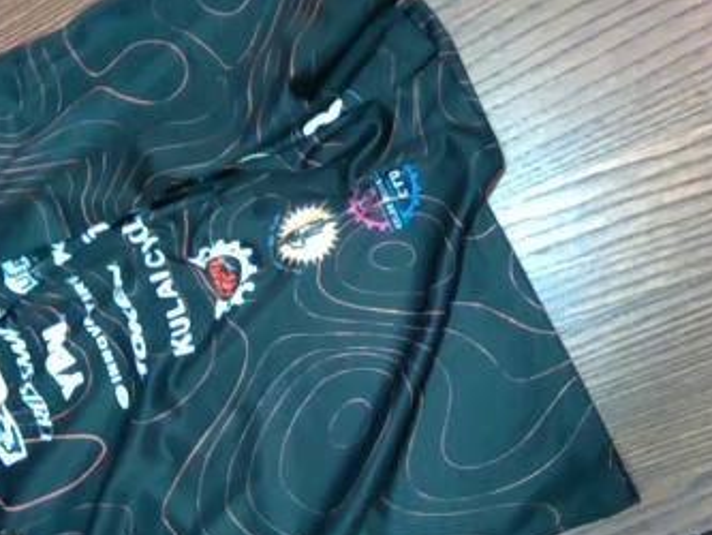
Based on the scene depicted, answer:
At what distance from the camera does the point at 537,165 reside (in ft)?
1.231

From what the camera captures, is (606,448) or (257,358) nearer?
(606,448)

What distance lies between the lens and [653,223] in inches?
14.09

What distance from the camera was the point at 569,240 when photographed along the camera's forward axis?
36.7 cm

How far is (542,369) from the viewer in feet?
1.191

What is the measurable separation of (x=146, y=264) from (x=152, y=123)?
0.085 m

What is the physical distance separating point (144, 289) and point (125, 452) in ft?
0.326

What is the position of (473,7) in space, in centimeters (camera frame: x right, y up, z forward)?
(6.5, 14.3, 39.2)

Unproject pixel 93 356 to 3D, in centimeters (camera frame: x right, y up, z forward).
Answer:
(-16.3, -5.5, 42.5)

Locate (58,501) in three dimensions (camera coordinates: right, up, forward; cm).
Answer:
(-18.5, -14.6, 42.2)

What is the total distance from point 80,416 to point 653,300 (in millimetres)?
339

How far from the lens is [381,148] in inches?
15.32

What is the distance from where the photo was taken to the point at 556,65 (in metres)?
0.378

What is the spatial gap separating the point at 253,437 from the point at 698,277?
10.04 inches

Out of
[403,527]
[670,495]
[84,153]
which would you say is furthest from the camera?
[84,153]

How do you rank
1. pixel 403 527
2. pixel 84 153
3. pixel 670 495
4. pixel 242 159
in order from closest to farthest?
1. pixel 670 495
2. pixel 403 527
3. pixel 242 159
4. pixel 84 153

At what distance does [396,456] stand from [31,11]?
0.371m

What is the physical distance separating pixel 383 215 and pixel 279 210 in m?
0.062

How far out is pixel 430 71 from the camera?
38.2cm

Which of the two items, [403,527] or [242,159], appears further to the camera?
[242,159]

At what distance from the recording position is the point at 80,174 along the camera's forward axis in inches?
17.02

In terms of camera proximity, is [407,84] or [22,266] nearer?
[407,84]

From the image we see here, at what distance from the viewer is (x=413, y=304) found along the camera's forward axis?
1.250ft
